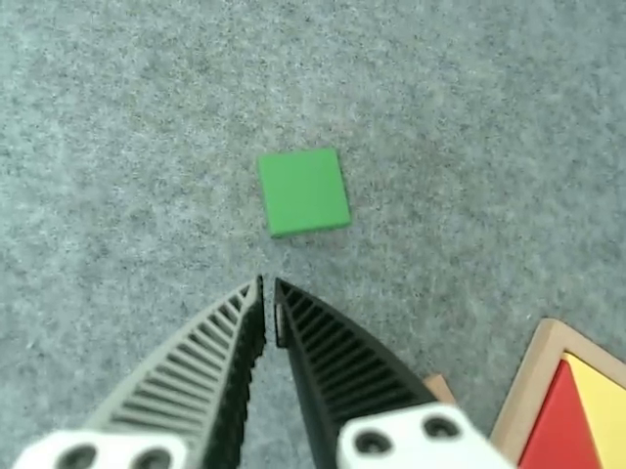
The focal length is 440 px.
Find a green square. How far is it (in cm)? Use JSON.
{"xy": [302, 191], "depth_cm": 17.5}
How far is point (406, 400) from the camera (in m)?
0.08
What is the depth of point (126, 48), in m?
0.17
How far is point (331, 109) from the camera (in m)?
0.19
